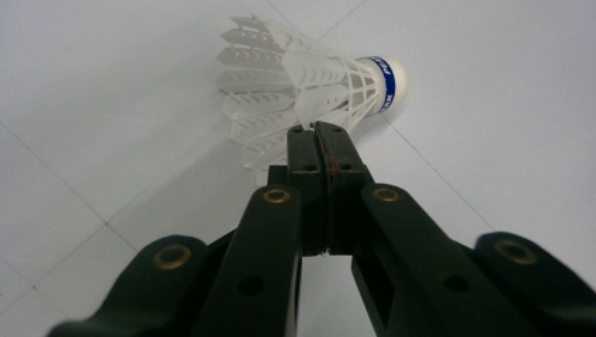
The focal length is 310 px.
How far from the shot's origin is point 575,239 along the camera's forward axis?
0.552 ft

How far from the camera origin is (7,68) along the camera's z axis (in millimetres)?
119

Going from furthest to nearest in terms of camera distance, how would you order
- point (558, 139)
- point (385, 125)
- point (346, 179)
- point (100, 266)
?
point (558, 139), point (385, 125), point (100, 266), point (346, 179)

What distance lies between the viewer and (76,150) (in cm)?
11.9

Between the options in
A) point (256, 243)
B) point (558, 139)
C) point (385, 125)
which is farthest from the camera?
point (558, 139)

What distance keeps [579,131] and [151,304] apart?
0.796 feet

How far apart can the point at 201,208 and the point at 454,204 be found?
0.403 ft

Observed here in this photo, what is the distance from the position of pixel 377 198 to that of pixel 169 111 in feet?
0.319

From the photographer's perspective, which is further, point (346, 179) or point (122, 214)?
point (122, 214)

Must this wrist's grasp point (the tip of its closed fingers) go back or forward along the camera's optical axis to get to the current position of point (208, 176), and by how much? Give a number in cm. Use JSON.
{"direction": "forward", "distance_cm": 2.1}

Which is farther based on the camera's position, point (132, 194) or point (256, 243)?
point (132, 194)

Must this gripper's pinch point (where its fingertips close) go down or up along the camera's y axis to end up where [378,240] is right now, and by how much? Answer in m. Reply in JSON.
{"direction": "down", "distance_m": 0.021}

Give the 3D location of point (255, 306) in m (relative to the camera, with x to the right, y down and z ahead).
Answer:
(-0.007, 0.022, 0.049)

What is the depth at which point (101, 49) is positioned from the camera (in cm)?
12.9

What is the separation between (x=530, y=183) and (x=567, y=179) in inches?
1.08

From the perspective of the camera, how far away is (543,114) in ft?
0.595

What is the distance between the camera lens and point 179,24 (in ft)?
0.456

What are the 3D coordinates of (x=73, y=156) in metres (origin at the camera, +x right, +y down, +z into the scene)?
(-0.088, -0.005, 0.118)

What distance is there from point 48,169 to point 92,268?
42mm

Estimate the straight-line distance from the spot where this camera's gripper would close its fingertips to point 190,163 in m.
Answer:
0.054

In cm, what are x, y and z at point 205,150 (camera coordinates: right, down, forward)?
(-4.0, -0.8, 13.1)

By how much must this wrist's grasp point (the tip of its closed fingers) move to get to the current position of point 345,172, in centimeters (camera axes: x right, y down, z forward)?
(0.8, 0.6, -2.2)

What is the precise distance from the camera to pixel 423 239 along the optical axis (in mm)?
63

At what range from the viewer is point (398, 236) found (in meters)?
0.064

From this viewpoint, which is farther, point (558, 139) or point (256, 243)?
point (558, 139)

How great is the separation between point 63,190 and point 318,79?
106mm

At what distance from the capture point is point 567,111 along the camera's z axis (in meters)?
0.186
